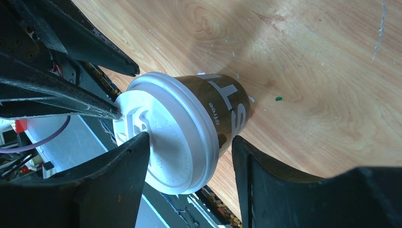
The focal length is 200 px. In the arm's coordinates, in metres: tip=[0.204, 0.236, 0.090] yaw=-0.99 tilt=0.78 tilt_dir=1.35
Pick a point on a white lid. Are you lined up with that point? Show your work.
White lid: pixel (175, 138)
Going straight down, the gripper lands at: (190, 137)
Gap right in the image ≈ 0.010 m (measured in the arm's xy plane; from this camera angle, the point appears left of the landing spot)
Gap up in the image ≈ 0.014 m
Image right, in the arm's axes = (cos(yaw), sin(yaw)) = (cos(-0.99), sin(-0.99)) = (0.549, -0.836)
Image up, in the arm's axes = (-sin(yaw), cos(yaw)) = (0.836, 0.549)
Move = gap right × image right + gap up × image up = 0.010 × (0.549, -0.836) + 0.014 × (0.836, 0.549) = (0.017, -0.001) m
New position = tip + move = (0.204, 0.236) + (0.017, -0.001) = (0.221, 0.235) m
Length of the move = √(0.017² + (-0.001)²) = 0.017 m
Lined up (within 0.02 m)? 0.017 < 0.02, so yes
